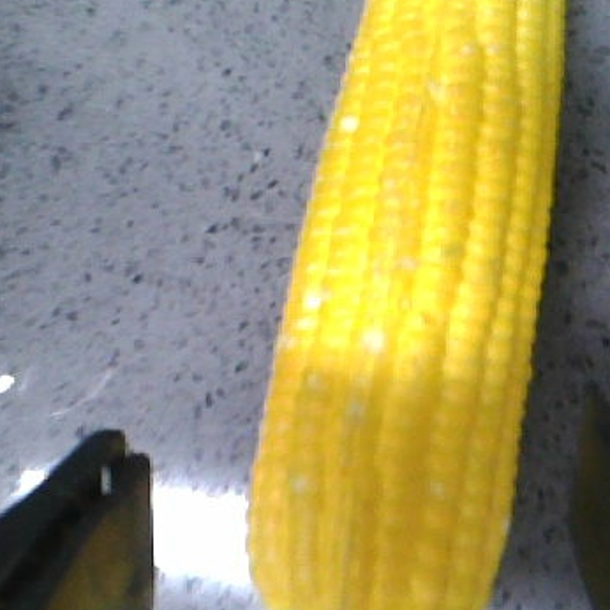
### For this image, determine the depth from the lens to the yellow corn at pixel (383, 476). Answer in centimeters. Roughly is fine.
16

